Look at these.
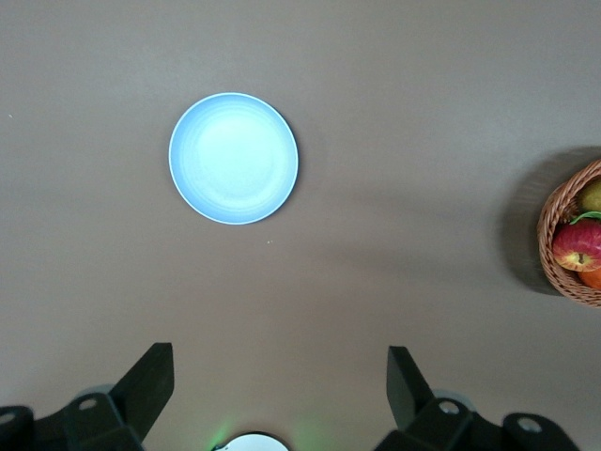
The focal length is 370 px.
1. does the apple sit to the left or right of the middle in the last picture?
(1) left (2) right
2
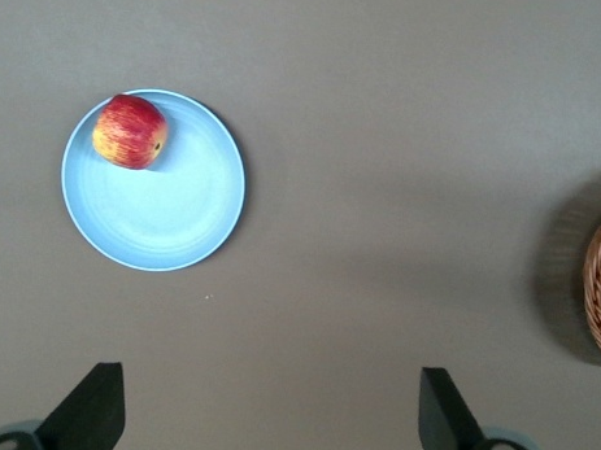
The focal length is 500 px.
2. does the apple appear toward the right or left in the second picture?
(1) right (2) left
2
